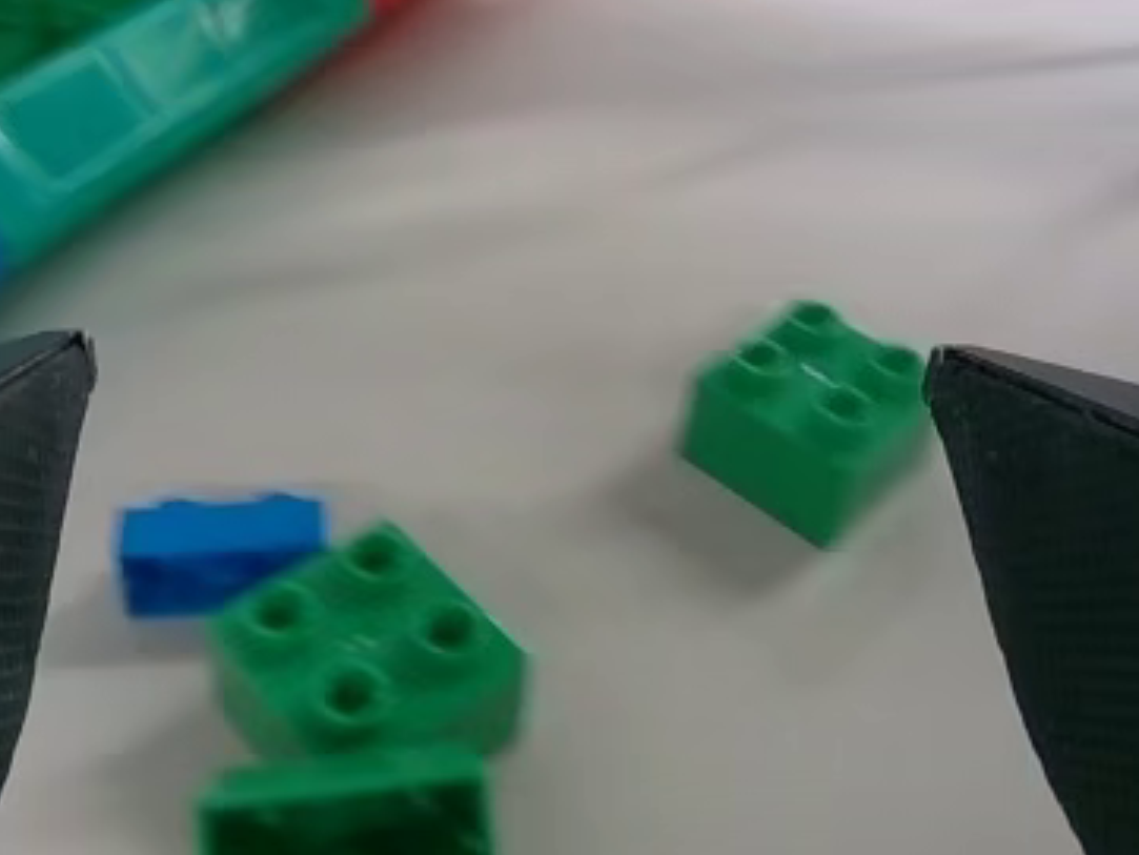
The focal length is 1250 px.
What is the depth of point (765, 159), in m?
0.293
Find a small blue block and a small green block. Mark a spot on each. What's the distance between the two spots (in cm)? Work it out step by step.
Small blue block: at (190, 553), depth ≈ 18.6 cm
Small green block: at (351, 654), depth ≈ 16.7 cm
Difference across the image ≈ 2.7 cm
Depth difference = 18.6 − 16.7 = 1.9 cm
Straight-line distance = √(difference across the image² + depth difference²) = √(2.7² + 1.9²) = 3.3 cm
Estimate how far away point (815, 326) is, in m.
0.223
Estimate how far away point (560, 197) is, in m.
0.282
